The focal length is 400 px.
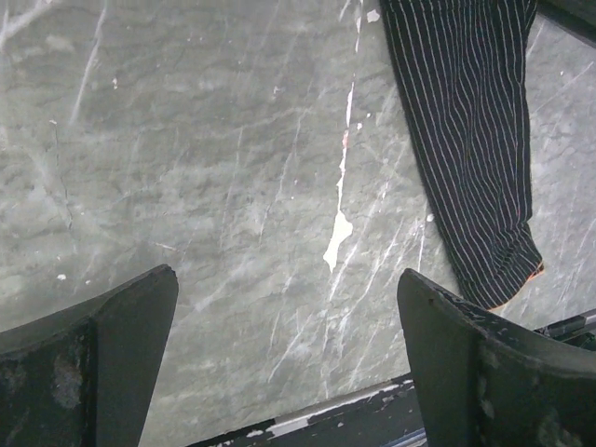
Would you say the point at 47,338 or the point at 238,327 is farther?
the point at 238,327

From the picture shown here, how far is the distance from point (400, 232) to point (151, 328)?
19.9cm

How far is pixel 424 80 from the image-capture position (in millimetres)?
253

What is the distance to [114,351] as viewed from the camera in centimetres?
10.0

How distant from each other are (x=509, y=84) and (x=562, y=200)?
0.15 m

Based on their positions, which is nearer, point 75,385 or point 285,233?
point 75,385

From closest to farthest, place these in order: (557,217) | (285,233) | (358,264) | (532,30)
(285,233) → (358,264) → (532,30) → (557,217)

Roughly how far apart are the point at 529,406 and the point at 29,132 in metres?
0.19

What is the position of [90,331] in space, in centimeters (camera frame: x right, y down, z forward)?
(-4.6, 2.4, 8.9)

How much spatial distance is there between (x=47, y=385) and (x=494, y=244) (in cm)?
34.1

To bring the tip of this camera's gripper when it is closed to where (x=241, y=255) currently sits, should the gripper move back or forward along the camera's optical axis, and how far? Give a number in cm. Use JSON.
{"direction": "forward", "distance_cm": 7.5}

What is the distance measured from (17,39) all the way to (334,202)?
0.17 metres

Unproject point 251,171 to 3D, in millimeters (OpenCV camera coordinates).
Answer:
(-24, -27, 214)

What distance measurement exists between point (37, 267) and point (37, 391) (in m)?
0.12

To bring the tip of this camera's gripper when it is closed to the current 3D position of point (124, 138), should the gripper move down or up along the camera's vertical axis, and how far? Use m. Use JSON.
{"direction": "up", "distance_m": 0.056}

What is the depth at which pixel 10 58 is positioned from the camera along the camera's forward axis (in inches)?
6.00

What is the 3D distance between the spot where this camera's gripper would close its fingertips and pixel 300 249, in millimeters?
94

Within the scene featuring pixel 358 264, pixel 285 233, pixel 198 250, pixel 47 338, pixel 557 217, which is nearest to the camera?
pixel 47 338

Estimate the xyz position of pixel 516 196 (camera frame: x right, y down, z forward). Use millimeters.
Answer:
(186, -23, 338)

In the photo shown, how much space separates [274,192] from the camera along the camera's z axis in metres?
0.22

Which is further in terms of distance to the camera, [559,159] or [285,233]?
[559,159]

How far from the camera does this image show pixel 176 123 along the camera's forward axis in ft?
0.62

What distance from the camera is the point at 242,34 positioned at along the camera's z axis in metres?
0.19

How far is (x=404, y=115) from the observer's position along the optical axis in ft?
0.84

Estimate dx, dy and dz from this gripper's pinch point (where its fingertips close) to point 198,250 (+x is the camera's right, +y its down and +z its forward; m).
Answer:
(-0.047, -0.004, 0.062)

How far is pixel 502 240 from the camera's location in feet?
1.13

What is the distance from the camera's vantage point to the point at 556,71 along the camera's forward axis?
0.32 meters
